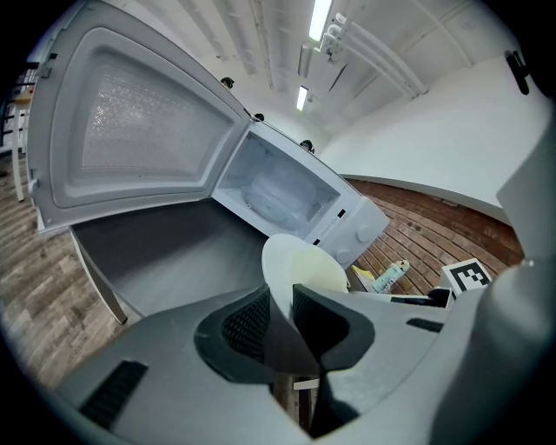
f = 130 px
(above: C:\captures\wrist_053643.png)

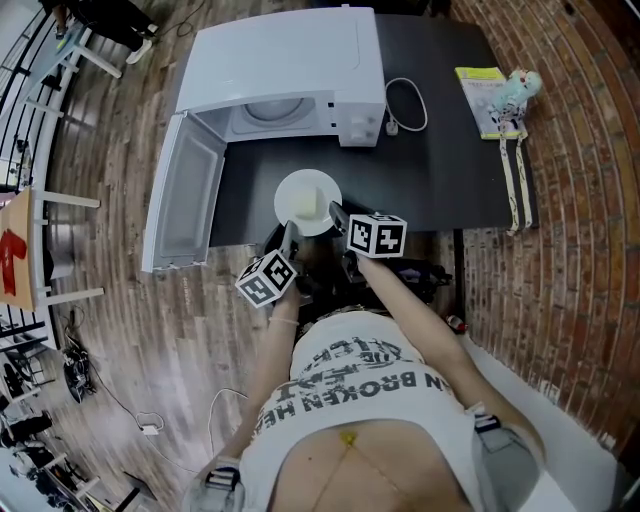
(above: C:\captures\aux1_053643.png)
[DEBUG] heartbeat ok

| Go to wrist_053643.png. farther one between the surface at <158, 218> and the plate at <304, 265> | surface at <158, 218> |
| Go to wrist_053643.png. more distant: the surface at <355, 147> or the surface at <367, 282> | surface at <355, 147> |
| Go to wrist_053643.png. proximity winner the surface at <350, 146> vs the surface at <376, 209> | surface at <376, 209> |
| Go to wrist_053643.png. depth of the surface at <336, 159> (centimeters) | 233.0 |
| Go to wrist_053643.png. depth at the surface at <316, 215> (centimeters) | 39.4 |
